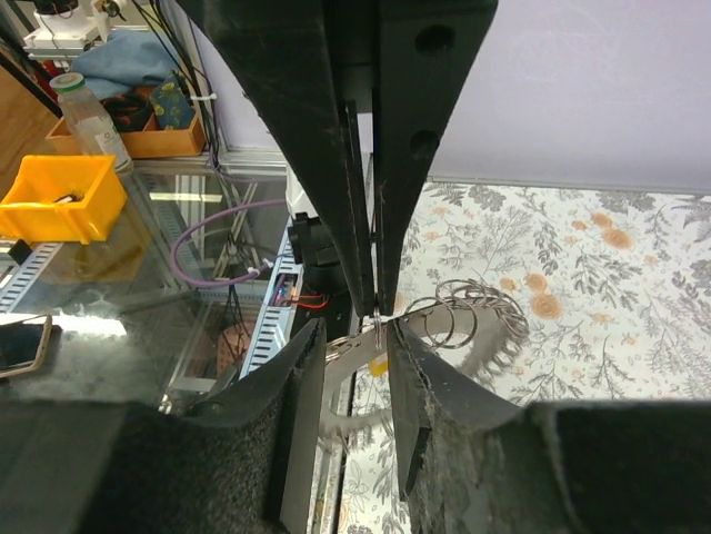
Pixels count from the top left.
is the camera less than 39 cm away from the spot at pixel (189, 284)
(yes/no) no
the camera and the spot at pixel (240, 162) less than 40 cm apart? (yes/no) no
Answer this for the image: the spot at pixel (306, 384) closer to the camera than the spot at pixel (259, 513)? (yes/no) no
